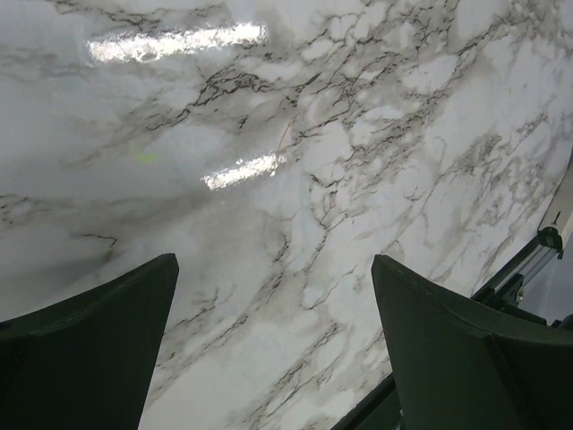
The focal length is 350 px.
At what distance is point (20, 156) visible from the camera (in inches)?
4.96

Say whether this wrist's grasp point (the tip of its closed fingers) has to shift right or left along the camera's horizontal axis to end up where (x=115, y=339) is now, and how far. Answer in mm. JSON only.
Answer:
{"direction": "left", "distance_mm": 42}

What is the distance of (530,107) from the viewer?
419 millimetres

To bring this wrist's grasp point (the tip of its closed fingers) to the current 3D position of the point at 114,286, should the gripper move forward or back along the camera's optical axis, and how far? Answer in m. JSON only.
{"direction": "back", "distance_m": 0.043}

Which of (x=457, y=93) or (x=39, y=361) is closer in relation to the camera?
(x=39, y=361)

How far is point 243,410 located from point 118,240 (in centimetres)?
15.4

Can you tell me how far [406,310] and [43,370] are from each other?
9.5 centimetres

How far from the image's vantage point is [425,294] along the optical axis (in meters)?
0.098

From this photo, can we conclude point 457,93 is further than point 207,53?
Yes

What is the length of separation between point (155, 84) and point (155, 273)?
81 millimetres

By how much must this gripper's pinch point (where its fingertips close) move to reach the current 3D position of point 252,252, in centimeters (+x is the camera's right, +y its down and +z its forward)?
(-1.5, 0.1, 5.7)

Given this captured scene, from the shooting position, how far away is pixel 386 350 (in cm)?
34.9

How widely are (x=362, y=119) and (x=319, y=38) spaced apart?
0.062m

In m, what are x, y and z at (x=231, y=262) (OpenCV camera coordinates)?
(-0.033, 0.024, 0.199)

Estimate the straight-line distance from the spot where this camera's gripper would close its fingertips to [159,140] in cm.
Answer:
7.5

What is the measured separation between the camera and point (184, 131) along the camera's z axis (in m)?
0.162

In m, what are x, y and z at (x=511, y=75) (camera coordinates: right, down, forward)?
(0.234, -0.151, 0.364)

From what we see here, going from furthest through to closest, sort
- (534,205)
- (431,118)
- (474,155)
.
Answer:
(534,205) → (474,155) → (431,118)

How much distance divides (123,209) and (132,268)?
0.095 feet

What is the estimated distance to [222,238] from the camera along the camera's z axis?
0.191 meters

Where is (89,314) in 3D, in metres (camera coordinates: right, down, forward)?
(-0.049, 0.023, 0.085)

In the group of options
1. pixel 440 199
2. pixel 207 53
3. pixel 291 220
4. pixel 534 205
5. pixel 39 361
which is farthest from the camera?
pixel 534 205

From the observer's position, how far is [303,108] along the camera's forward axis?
202 mm

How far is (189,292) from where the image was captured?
0.613ft

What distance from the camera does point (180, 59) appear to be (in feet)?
0.499

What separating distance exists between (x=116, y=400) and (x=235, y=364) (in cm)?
13.2

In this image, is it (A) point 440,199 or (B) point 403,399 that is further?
(A) point 440,199
